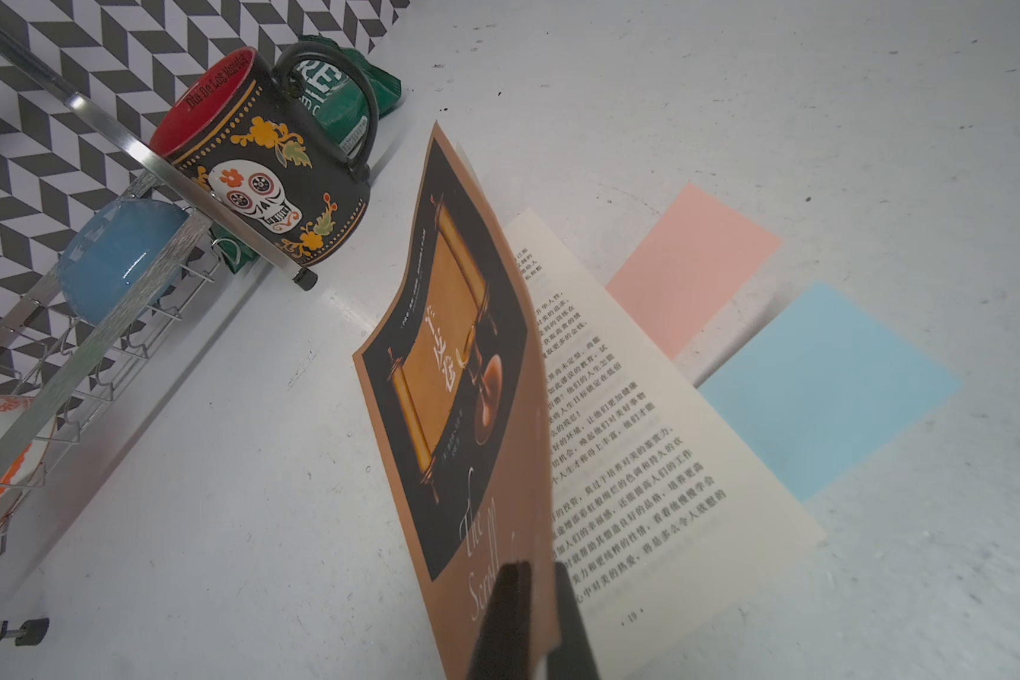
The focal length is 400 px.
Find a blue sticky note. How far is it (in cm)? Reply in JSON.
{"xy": [827, 387], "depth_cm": 15.2}
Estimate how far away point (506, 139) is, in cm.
30.0
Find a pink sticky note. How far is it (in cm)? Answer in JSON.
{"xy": [691, 263], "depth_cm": 19.5}
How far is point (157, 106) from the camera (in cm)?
40.4
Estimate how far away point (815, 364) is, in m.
0.156
